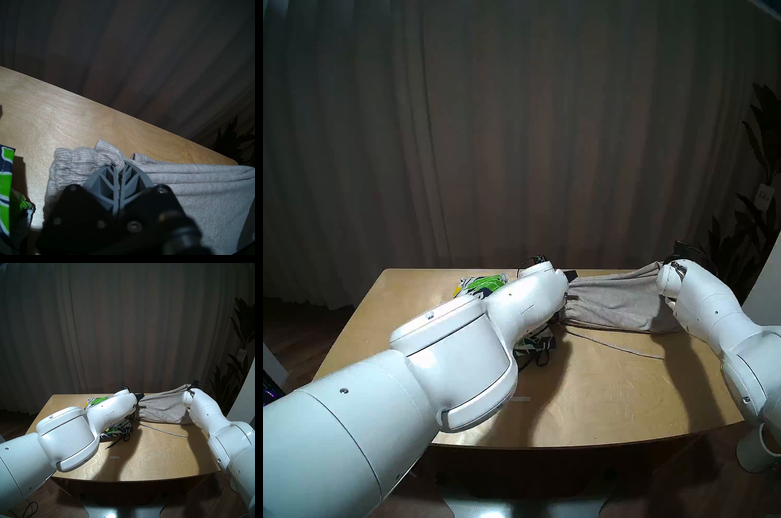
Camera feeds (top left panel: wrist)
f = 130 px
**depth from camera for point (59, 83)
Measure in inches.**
30.5 inches

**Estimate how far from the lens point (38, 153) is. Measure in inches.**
5.7 inches

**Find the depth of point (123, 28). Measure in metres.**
0.562 metres

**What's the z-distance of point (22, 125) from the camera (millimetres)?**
151 millimetres

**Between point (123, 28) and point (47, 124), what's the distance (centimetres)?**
61.8 centimetres

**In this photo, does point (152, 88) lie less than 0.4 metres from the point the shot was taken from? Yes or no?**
No

